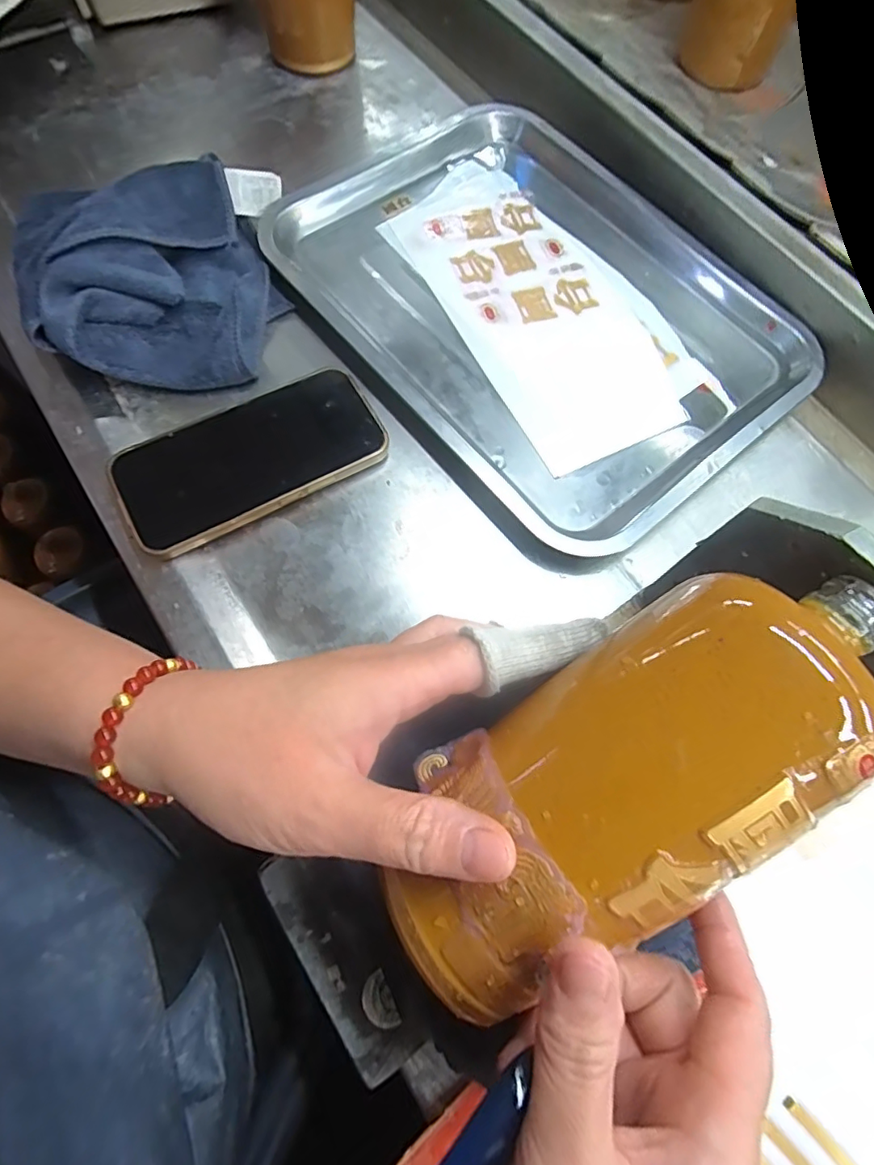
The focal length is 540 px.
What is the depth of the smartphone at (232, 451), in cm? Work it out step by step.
Edges: (124, 516), (368, 404)
True size parallel to the image plane ≈ 16.5 cm
Size in pixels = sqrt((368 - 124)^2 + (516 - 404)^2) = 268 px
Depth = focal length * true size / size in pixels = 540 * 16.5 / 268 = 33.2 cm
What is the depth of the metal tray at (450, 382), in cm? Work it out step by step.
Edges: (392, 148), (712, 479)
True size parallel to the image plane ≈ 33.2 cm
Size in pixels = sqrt((712 - 392)^2 + (479 - 148)^2) = 460 px
Depth = focal length * true size / size in pixels = 540 * 33.2 / 460 = 39.0 cm
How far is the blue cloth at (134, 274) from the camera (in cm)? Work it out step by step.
Edges: (18, 301), (286, 301)
True size parallel to the image plane ≈ 17.5 cm
Size in pixels = 286 - 18 = 268 px
Depth = focal length * true size / size in pixels = 540 * 17.5 / 268 = 35.3 cm
